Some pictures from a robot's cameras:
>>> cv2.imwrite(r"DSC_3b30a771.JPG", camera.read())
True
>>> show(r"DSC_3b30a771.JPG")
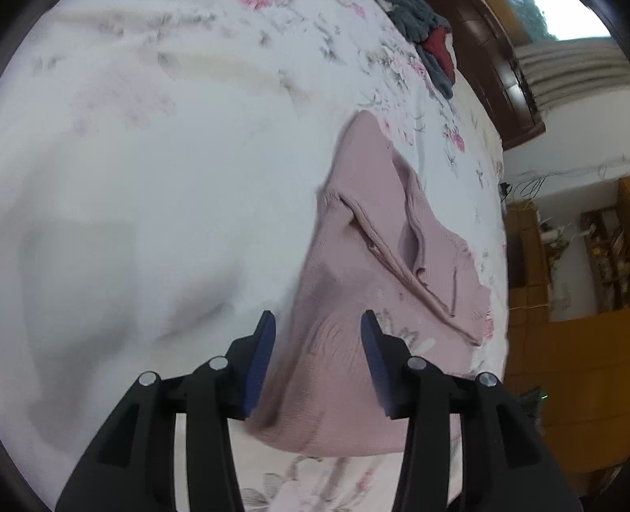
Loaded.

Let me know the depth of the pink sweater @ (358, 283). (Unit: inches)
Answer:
Around 9.1 in.
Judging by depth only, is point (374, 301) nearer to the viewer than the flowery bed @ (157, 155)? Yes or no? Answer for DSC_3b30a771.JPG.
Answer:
No.
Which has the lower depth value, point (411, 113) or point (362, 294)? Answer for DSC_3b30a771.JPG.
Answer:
Point (362, 294).
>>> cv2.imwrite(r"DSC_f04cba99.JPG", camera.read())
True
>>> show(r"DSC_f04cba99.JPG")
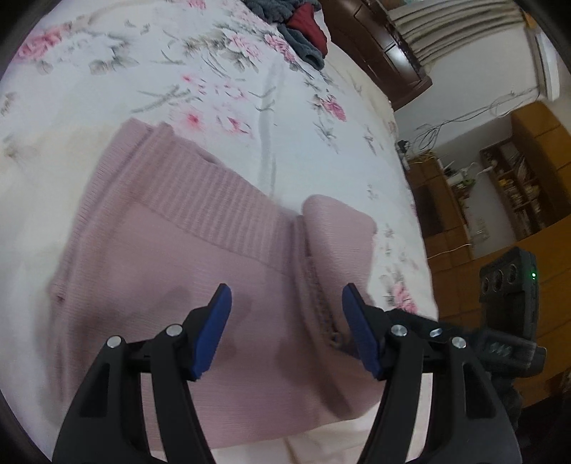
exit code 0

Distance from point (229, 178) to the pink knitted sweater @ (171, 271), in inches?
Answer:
Around 4.3 in.
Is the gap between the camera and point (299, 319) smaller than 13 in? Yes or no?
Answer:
Yes.
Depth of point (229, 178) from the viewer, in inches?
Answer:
Around 8.4 in.
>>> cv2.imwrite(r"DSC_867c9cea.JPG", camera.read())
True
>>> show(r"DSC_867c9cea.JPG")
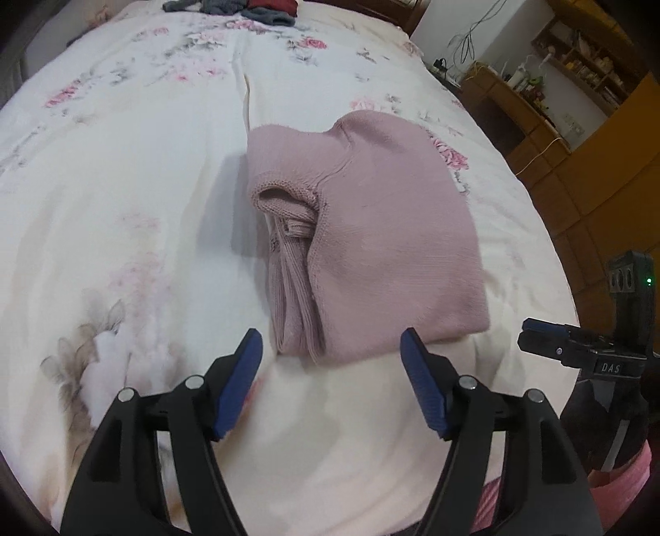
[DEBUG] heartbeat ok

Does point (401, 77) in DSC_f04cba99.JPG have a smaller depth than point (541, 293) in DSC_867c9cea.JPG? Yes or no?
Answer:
No.
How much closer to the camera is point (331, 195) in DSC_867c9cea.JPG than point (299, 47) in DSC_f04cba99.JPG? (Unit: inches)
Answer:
13.6 in.
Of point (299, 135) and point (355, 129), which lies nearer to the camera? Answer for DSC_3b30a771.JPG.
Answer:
Point (299, 135).
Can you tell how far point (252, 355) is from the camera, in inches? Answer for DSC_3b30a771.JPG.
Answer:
Around 3.3 in.
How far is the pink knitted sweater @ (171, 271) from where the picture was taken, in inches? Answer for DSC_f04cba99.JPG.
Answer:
Around 6.0 in.
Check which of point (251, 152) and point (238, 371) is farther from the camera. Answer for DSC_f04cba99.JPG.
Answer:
Point (251, 152).
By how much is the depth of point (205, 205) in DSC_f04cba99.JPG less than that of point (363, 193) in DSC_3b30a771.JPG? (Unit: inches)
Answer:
3.0 in.
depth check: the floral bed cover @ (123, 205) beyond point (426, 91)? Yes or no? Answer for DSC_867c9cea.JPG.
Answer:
No.
